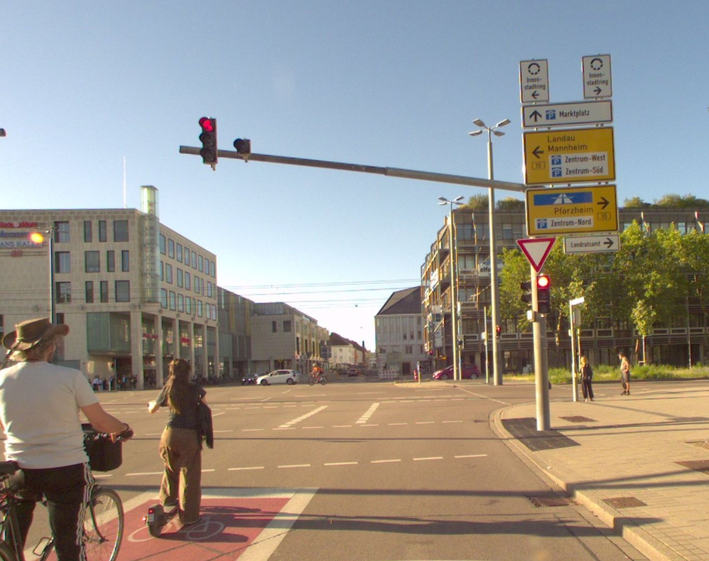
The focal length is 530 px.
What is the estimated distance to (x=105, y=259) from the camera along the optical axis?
6659 cm

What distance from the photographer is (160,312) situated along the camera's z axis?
2783 inches

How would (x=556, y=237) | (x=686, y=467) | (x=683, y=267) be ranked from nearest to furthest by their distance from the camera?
(x=686, y=467) → (x=556, y=237) → (x=683, y=267)

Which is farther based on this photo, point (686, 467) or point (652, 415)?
point (652, 415)

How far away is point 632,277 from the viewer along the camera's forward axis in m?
59.2

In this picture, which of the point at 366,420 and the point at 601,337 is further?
the point at 601,337

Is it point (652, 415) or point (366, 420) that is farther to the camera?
point (366, 420)

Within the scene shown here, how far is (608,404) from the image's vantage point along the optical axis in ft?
50.0

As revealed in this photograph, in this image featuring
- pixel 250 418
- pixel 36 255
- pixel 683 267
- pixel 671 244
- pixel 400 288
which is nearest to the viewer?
pixel 250 418

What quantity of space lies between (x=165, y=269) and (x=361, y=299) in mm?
46309

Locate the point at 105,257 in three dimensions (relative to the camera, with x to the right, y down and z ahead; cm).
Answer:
(-2846, -220, 6658)

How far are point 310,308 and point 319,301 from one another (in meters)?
3.40

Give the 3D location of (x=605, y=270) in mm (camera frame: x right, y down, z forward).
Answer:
(28070, -1247, 56396)

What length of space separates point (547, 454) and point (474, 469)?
1522 mm

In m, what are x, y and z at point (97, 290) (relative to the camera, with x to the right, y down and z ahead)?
(-29.31, 1.61, 65.86)

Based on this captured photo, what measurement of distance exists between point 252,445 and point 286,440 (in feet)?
2.35

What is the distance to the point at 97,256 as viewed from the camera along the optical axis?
6651 centimetres

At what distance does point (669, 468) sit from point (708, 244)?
2324 inches

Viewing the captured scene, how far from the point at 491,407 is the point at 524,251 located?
22.6ft

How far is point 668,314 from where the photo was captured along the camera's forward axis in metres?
51.7

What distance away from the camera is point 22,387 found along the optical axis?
3.04 m

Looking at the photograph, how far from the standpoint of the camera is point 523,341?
63.8 meters

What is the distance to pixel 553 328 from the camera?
5977 cm
